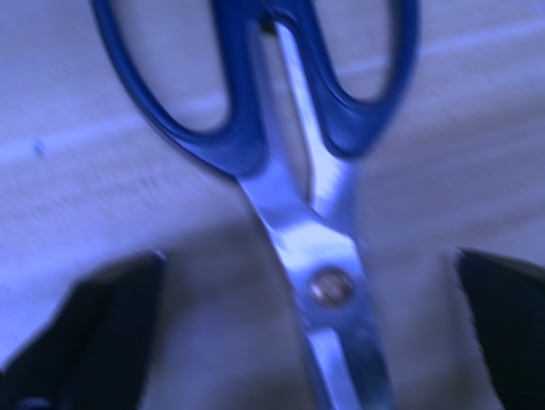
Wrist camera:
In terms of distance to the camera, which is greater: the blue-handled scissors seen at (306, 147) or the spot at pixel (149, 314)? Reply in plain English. The blue-handled scissors seen at (306, 147) is deeper.
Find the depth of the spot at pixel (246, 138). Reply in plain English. It's 10.5 centimetres away.
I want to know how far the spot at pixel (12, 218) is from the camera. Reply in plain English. About 10.4 centimetres.
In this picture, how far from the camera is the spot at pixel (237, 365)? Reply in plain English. Maybe 10.3 centimetres.
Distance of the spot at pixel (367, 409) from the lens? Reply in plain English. 9.8 centimetres, roughly.
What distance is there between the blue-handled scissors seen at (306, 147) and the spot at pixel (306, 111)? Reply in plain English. Straight line: 0.9 centimetres.
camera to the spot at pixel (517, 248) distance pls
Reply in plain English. I'd say 11.4 centimetres.
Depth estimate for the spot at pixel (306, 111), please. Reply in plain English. The depth is 11.0 centimetres.
